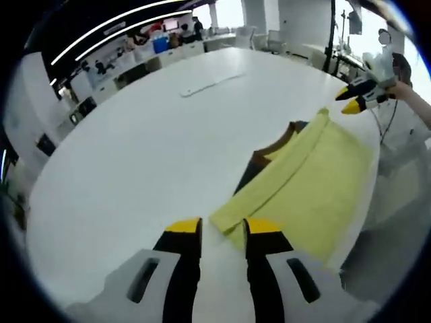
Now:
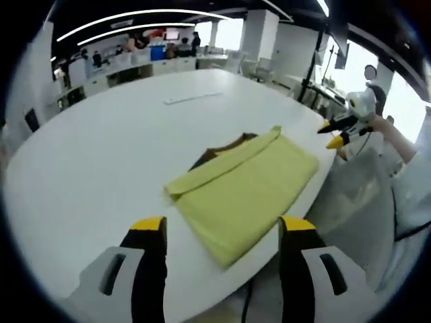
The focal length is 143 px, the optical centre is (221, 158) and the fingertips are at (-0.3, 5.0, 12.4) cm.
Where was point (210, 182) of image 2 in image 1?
[269, 201]
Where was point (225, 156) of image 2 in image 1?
[281, 159]
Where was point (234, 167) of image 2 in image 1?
[293, 174]
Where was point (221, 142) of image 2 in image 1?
[263, 138]
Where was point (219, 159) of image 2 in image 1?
[275, 165]
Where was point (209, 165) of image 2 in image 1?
[264, 175]
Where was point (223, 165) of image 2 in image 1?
[282, 172]
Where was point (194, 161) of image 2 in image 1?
[242, 173]
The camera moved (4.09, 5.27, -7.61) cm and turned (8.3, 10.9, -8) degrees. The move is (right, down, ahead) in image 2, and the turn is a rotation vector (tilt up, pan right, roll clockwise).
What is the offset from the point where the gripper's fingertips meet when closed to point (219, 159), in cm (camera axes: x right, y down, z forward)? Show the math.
Same point in image 1: (275, 165)
Lens distortion: small
Without the rotation = (275, 165) rotated by (-8.3, -10.9, 8) degrees = (244, 191)
Disparity in y = 191 - 159 = 32 px
Pixels from centre = 191 - 158 = 33 px
Depth = (focal length * move down - pixels from centre * move ahead) / disparity = (143 * 5.27 - 33 * (-7.61)) / 32 = (753.61 - (-251.13)) / 32 = 1004.74 / 32 = 31.4 cm
Right of the camera = (x - centre x) * depth / focal length = (219 - 221) * 31.4 / 143 = -0.4 cm
Down from the camera = (y - centre y) * depth / focal length = (159 - 158) * 31.4 / 143 = 0.2 cm
From the fingertips = (right, down, depth) - fingertips = (-0.4, 0.2, 31.4) - (-0.3, 5.0, 12.4) = (-0.1, -4.8, 19.0) cm
Is that point where the fingertips would close? no
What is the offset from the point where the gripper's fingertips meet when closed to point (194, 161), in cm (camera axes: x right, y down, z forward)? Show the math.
Same point in image 1: (242, 173)
Lens distortion: small
Without the rotation = (242, 173) rotated by (-8.3, -10.9, 8) degrees = (211, 195)
Disparity in y = 195 - 161 = 34 px
Pixels from centre = 195 - 158 = 37 px
Depth = (focal length * move down - pixels from centre * move ahead) / disparity = (143 * 5.27 - 37 * (-7.61)) / 34 = (753.61 - (-281.57)) / 34 = 1035.18 / 34 = 30.4 cm
Right of the camera = (x - centre x) * depth / focal length = (194 - 221) * 30.4 / 143 = -5.7 cm
Down from the camera = (y - centre y) * depth / focal length = (161 - 158) * 30.4 / 143 = 0.6 cm
From the fingertips = (right, down, depth) - fingertips = (-5.7, 0.6, 30.4) - (-0.3, 5.0, 12.4) = (-5.4, -4.4, 18.0) cm
Is that point where the fingertips would close? no
